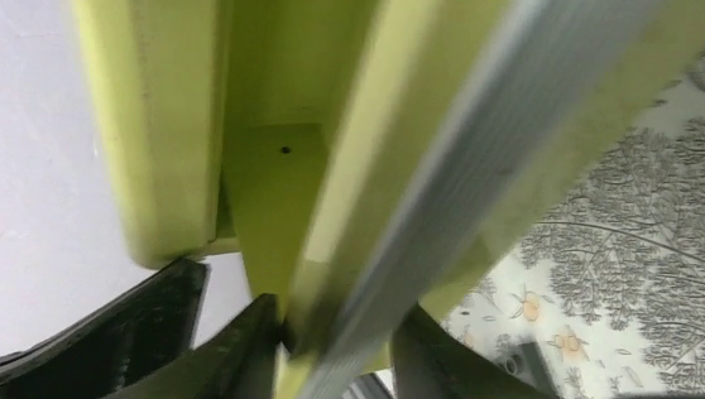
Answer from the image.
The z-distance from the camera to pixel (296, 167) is 25.7 centimetres.
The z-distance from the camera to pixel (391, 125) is 7.0 centimetres.
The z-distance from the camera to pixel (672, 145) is 18.8 centimetres.
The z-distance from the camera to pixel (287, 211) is 24.0 centimetres.
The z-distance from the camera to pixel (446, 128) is 6.3 centimetres.
